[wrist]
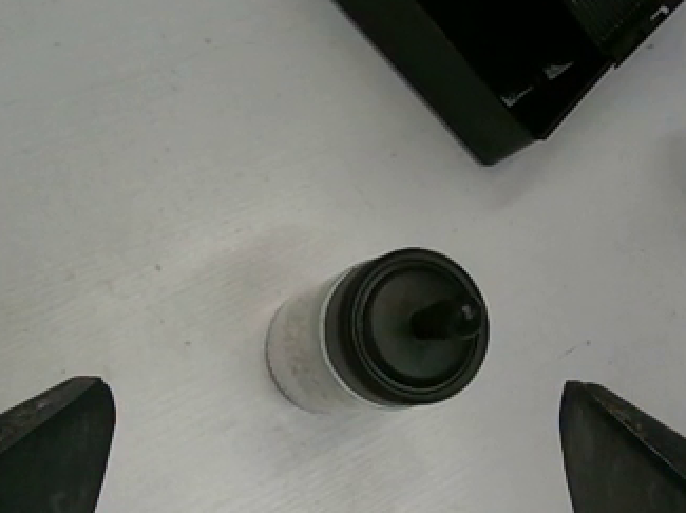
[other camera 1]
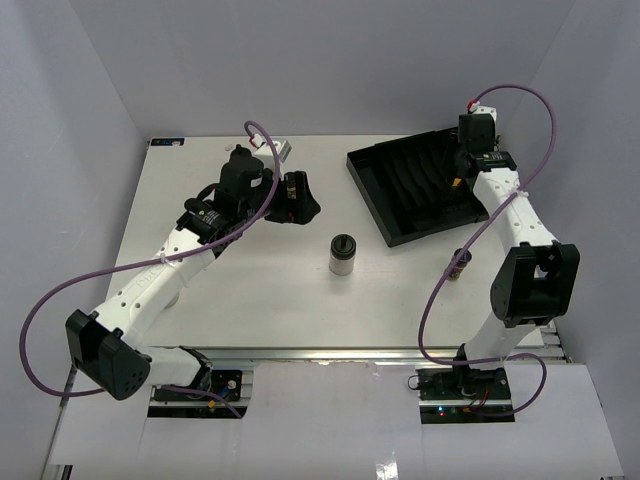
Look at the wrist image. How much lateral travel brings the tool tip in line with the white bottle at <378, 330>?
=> 1.1 centimetres right
